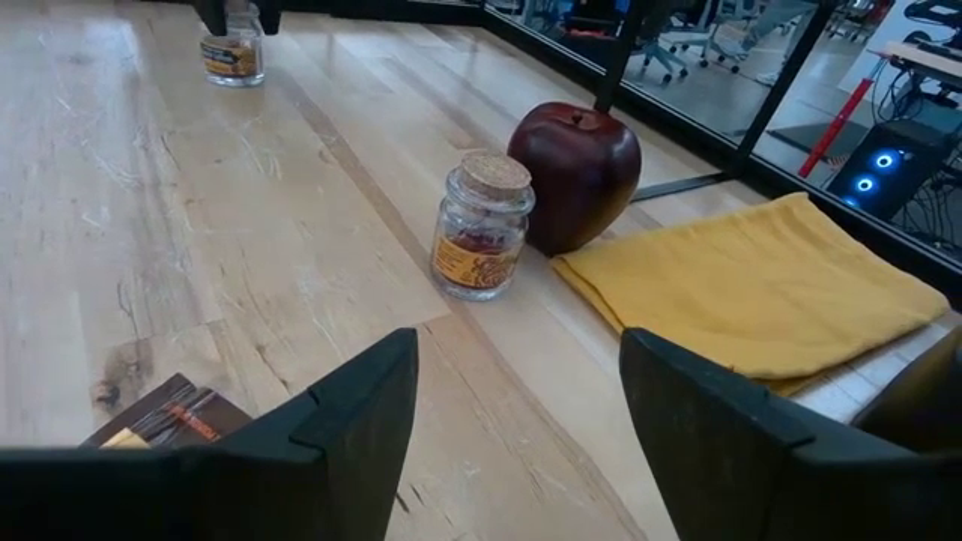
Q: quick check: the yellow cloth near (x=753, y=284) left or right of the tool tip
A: Right.
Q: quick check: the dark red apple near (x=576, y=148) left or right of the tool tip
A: Right.
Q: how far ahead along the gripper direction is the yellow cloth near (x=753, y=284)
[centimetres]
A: 16.2cm.
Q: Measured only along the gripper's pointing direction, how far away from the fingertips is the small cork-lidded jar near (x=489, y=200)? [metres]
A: 0.104m.
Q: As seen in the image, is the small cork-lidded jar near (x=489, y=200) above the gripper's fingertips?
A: Yes.
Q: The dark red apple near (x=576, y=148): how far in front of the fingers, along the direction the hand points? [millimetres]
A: 134mm.
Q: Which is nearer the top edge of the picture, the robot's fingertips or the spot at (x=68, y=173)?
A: The spot at (x=68, y=173).
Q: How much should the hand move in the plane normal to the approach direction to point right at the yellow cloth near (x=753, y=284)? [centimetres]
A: Right 14.6cm, down 5.1cm.
